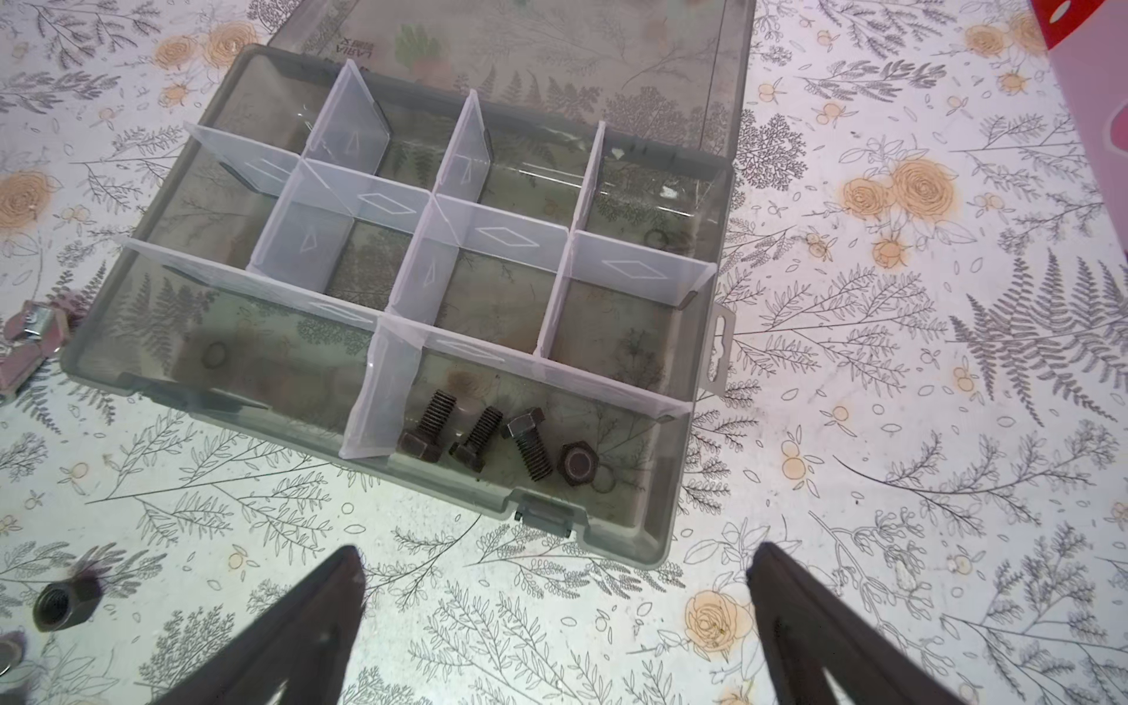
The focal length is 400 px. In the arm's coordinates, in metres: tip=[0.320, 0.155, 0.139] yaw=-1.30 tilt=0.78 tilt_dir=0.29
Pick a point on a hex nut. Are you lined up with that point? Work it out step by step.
Hex nut: pixel (577, 466)
Spot straight below the gripper: (557, 529)
Offset right in the image ≈ 0.010 m
Offset up in the image ≈ 0.025 m
Image right, in the arm's axes = (cos(yaw), sin(yaw)) = (cos(-1.30), sin(-1.30)) = (0.267, -0.964)
Image up, in the arm's axes = (-sin(yaw), cos(yaw)) = (0.964, 0.267)
Move = offset right × image right + offset up × image up = 0.010 × (0.267, -0.964) + 0.025 × (0.964, 0.267) = (0.027, -0.003) m
New position = tip + move = (0.320, 0.155) + (0.027, -0.003) = (0.347, 0.152) m
Distance to move = √(0.027² + (-0.003)²) = 0.027 m
Lined up (within 0.02 m)? 0.027 ≥ 0.02, so no
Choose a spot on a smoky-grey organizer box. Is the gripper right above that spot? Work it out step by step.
Smoky-grey organizer box: pixel (608, 363)
Spot straight below the gripper: (557, 529)
Offset right in the image ≈ 0.031 m
Offset up in the image ≈ 0.081 m
Image right, in the arm's axes = (cos(yaw), sin(yaw)) = (cos(-1.30), sin(-1.30)) = (0.267, -0.964)
Image up, in the arm's axes = (-sin(yaw), cos(yaw)) = (0.964, 0.267)
Move = offset right × image right + offset up × image up = 0.031 × (0.267, -0.964) + 0.081 × (0.964, 0.267) = (0.086, -0.008) m
New position = tip + move = (0.320, 0.155) + (0.086, -0.008) = (0.406, 0.147) m
Distance to move = √(0.086² + (-0.008)²) = 0.086 m
Lined up (within 0.02 m)? 0.086 ≥ 0.02, so no
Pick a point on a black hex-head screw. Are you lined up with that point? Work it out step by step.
Black hex-head screw: pixel (467, 451)
Spot straight below the gripper: (557, 529)
Offset right in the image ≈ -0.047 m
Offset up in the image ≈ 0.033 m
Image right, in the arm's axes = (cos(yaw), sin(yaw)) = (cos(-1.30), sin(-1.30)) = (0.267, -0.964)
Image up, in the arm's axes = (-sin(yaw), cos(yaw)) = (0.964, 0.267)
Move = offset right × image right + offset up × image up = -0.047 × (0.267, -0.964) + 0.033 × (0.964, 0.267) = (0.019, 0.054) m
New position = tip + move = (0.320, 0.155) + (0.019, 0.054) = (0.339, 0.209) m
Distance to move = √(0.019² + 0.054²) = 0.057 m
Lined up (within 0.02 m)? 0.057 ≥ 0.02, so no
